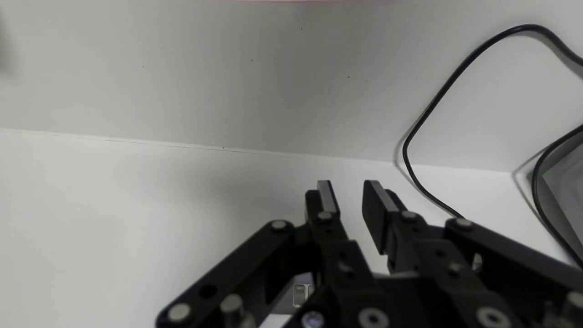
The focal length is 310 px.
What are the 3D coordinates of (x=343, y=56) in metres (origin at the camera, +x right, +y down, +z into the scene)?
(0.068, -0.129, 0.378)

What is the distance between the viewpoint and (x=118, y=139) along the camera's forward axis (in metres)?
0.516

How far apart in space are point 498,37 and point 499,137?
0.179m

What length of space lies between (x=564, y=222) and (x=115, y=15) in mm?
681

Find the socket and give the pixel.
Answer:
(289, 303)

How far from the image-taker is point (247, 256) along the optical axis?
0.330 ft

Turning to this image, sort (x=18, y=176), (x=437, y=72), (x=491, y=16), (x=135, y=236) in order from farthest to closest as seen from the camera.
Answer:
(x=18, y=176) → (x=135, y=236) → (x=437, y=72) → (x=491, y=16)

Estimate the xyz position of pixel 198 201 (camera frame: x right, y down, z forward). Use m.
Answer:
(-0.129, 0.056, 0.458)

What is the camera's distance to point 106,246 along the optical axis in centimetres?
40.8

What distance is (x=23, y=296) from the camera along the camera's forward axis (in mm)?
364

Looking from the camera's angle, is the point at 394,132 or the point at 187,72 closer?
the point at 187,72

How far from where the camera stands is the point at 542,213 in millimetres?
486

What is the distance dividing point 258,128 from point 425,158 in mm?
278

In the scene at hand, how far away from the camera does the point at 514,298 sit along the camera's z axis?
0.098 m

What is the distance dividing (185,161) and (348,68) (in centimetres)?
28.8

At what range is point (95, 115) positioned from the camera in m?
0.475

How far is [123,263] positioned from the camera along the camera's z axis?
1.299ft

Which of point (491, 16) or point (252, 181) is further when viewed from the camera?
point (252, 181)
